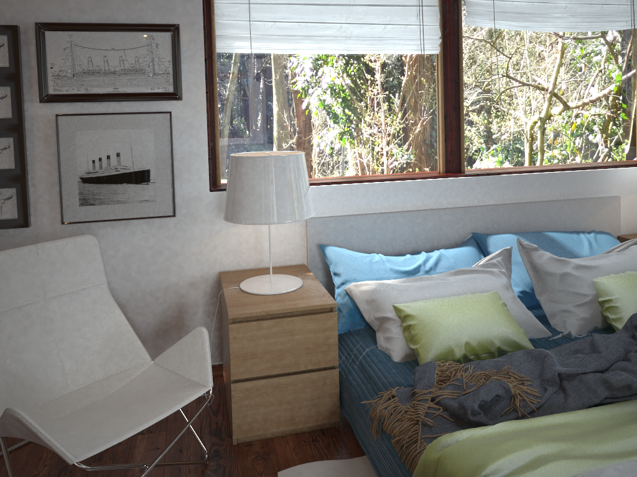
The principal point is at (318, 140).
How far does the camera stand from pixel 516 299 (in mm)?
2349

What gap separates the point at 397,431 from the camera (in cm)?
168

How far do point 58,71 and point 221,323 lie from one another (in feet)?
4.59

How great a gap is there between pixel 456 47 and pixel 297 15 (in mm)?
937

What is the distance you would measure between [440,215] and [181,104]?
145 centimetres

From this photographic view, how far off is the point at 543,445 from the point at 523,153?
205 centimetres

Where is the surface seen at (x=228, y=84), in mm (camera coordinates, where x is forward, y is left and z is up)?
(2791, 462, 288)

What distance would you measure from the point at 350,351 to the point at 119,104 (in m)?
1.52

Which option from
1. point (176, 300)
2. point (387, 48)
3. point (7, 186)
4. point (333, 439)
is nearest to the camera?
point (333, 439)

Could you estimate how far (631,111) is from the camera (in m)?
3.37

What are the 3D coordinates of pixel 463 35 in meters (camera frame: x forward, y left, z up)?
(3.09, -0.83, 0.60)

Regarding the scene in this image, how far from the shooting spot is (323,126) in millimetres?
2915

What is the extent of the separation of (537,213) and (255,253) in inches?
62.2

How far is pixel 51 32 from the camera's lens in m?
2.43

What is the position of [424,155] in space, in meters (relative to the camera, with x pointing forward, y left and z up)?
(3.06, -0.60, -0.09)

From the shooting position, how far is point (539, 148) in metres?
3.23

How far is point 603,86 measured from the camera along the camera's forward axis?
3.32 metres

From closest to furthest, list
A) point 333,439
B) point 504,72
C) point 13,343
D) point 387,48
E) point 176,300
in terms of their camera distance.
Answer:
point 13,343 → point 333,439 → point 176,300 → point 387,48 → point 504,72

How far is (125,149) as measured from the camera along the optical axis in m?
2.51

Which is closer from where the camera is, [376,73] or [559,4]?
[376,73]

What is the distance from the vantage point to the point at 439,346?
2.01 m

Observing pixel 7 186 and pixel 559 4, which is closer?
pixel 7 186

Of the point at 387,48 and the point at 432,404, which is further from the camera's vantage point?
the point at 387,48
